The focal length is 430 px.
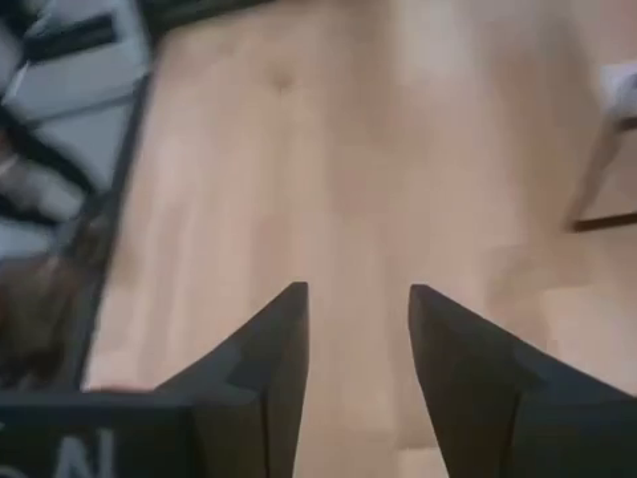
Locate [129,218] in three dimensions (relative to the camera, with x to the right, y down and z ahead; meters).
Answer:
(-0.239, -0.026, 0.546)

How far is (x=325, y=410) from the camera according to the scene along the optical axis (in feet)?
1.230

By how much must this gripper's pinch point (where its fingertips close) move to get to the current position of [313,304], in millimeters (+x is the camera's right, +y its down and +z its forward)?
(-16, 46, 316)

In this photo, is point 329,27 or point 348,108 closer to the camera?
point 348,108

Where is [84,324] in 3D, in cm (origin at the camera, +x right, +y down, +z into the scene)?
(-26.4, 9.6, 48.5)

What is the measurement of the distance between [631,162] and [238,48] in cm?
53.5

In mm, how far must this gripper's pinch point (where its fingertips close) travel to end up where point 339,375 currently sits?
296

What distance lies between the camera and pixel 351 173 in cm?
48.8

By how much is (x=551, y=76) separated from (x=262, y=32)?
41.4cm

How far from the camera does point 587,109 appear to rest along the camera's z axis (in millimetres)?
446

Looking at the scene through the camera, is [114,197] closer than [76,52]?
Yes

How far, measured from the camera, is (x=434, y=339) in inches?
3.44

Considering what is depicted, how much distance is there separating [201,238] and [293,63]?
11.22 inches

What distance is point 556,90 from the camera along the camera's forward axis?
467mm

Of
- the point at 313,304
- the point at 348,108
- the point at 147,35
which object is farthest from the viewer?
the point at 147,35

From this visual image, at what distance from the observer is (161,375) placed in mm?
433

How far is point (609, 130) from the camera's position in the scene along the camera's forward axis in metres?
0.284

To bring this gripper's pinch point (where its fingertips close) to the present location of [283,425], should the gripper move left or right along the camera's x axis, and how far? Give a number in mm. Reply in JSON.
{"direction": "left", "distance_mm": 18}

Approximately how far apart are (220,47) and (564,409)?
715mm

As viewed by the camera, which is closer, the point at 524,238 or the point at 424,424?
the point at 424,424

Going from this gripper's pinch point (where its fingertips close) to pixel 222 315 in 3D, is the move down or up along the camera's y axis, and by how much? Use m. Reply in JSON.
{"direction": "down", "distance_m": 0.060}

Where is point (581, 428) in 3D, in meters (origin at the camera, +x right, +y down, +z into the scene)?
(0.029, 0.021, 0.047)

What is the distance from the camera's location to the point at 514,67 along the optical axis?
49.7 cm

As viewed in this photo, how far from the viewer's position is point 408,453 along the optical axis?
0.343 meters

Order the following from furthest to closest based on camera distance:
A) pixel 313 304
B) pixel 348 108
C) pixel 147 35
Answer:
pixel 147 35
pixel 348 108
pixel 313 304

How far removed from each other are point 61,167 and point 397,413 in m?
0.563

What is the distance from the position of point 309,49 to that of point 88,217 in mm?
374
